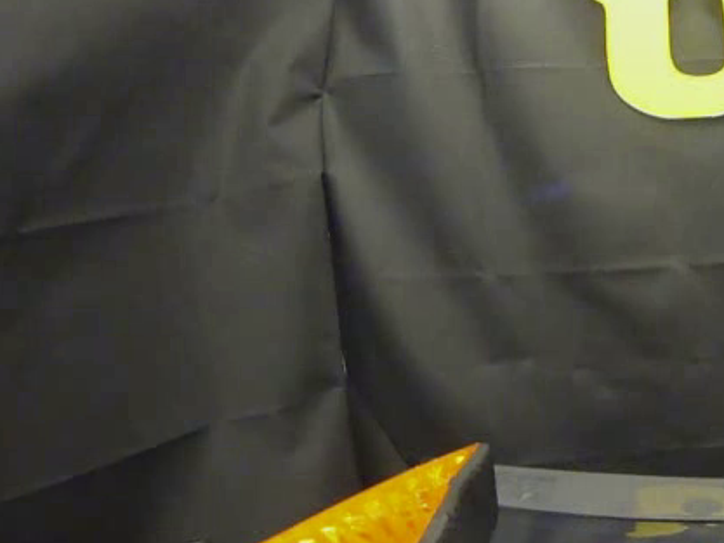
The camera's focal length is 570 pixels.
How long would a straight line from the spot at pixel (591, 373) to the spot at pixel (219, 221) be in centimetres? Around 66.1 centimetres
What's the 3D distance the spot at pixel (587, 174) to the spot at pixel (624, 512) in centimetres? Around 63.0 centimetres
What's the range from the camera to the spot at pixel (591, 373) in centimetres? Around 88.6 centimetres
